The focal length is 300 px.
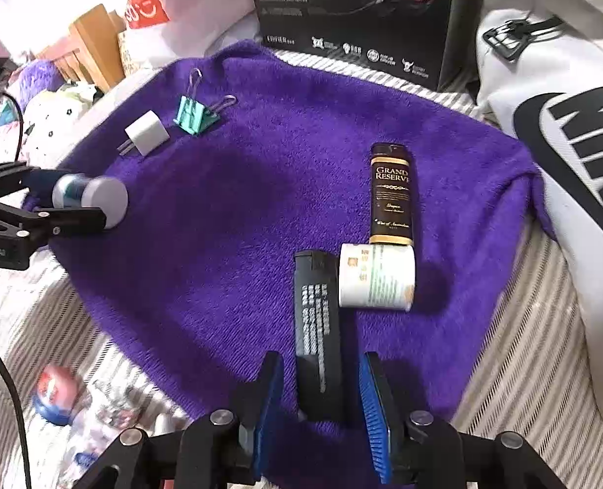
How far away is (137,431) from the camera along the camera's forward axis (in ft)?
0.199

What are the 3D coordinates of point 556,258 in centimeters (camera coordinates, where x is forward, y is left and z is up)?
(14.0, -15.8, -0.3)

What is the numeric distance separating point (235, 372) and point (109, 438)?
0.267 ft

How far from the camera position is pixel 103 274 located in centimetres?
17.5

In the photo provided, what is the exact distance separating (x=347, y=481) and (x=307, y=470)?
1.8 centimetres

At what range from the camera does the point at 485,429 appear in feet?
0.343

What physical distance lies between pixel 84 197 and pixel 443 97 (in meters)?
0.293

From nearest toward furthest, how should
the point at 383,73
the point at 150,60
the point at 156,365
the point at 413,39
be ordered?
the point at 156,365 → the point at 413,39 → the point at 383,73 → the point at 150,60

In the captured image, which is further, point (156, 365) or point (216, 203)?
point (216, 203)

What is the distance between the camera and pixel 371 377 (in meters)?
0.094

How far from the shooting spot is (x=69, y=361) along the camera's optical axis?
0.155 meters

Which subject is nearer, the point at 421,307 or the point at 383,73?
the point at 421,307

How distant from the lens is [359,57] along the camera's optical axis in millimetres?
251

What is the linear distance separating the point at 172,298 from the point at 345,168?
12.9 cm

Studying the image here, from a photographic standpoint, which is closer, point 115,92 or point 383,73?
point 383,73

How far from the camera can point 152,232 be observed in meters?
0.186

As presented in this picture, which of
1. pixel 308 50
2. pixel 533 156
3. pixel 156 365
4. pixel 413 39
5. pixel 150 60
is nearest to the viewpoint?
pixel 156 365

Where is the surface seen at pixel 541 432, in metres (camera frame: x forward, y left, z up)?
(0.095, -0.123, -0.092)

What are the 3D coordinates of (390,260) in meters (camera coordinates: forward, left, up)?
(0.120, -0.036, -0.006)

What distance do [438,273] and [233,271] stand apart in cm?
10.7

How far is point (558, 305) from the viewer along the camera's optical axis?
126mm

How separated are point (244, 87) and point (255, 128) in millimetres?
55

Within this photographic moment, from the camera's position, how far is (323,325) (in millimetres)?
128
